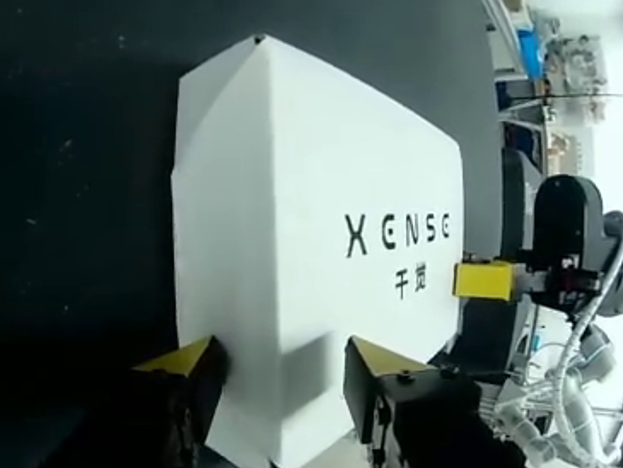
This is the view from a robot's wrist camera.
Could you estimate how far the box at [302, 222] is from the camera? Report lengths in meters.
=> 0.106 m
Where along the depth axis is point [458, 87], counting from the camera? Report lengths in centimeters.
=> 38.1 cm
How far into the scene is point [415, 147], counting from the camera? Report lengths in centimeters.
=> 17.2 cm
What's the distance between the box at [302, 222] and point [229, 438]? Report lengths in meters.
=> 0.082 m
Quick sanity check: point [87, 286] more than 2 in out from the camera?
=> Yes
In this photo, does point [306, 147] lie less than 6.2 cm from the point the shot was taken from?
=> No
